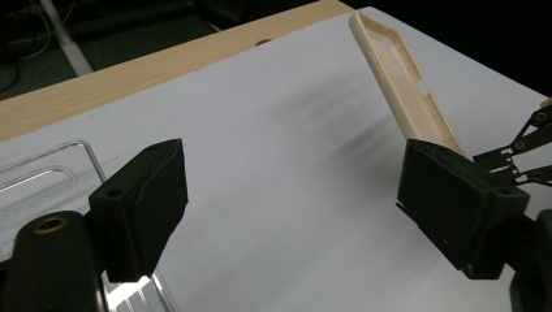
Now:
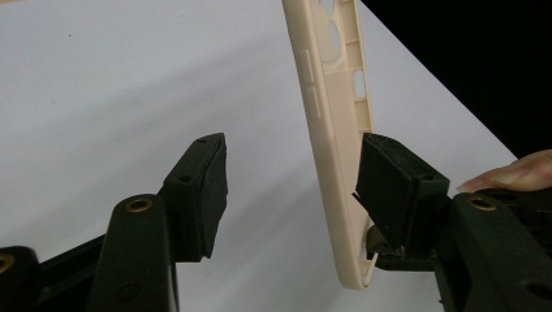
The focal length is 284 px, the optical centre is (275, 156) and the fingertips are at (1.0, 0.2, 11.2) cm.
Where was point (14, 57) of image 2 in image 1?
[161, 118]
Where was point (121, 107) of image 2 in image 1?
[230, 144]
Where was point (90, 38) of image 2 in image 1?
[206, 98]
